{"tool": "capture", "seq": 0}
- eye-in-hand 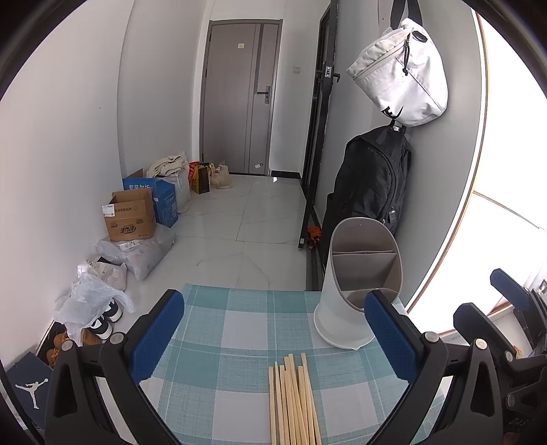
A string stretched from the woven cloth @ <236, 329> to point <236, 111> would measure 94 inches.
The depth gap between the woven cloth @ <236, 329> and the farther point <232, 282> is 26 inches.
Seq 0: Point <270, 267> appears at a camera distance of 42 inches.
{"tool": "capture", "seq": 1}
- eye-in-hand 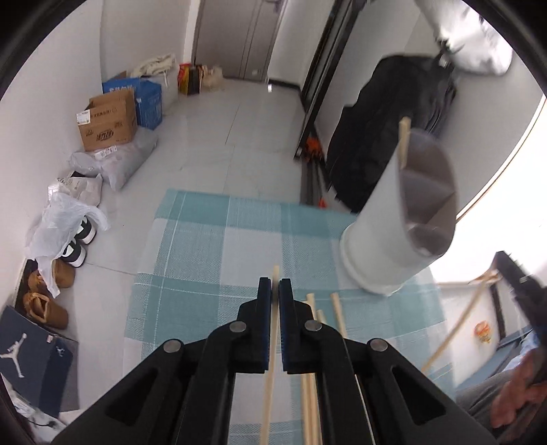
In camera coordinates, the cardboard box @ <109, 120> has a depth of 24 inches.
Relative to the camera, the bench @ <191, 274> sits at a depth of 9 inches.
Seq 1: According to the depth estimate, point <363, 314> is 10 inches from the camera.
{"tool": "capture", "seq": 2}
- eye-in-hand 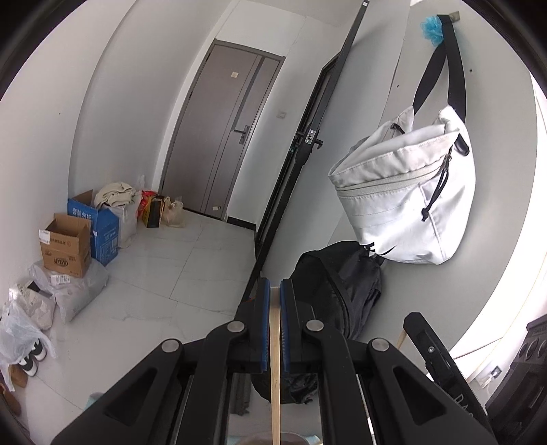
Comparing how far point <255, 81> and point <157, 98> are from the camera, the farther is point <255, 81>.
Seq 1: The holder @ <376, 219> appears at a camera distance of 8 inches.
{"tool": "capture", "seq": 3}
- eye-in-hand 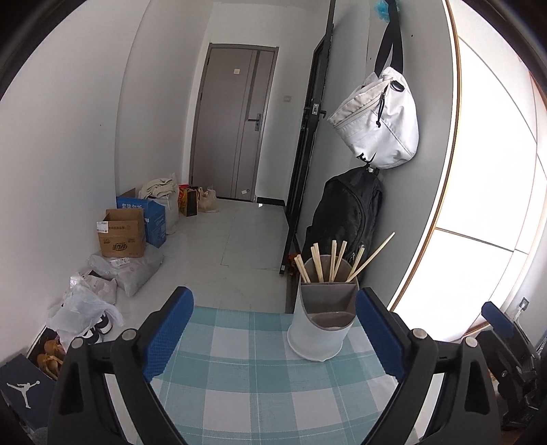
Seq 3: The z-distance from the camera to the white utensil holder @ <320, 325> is 13 inches.
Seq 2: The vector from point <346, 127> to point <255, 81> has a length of 65 inches.
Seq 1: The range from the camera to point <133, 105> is 27 inches.
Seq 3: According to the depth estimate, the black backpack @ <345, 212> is 21 inches from the camera.
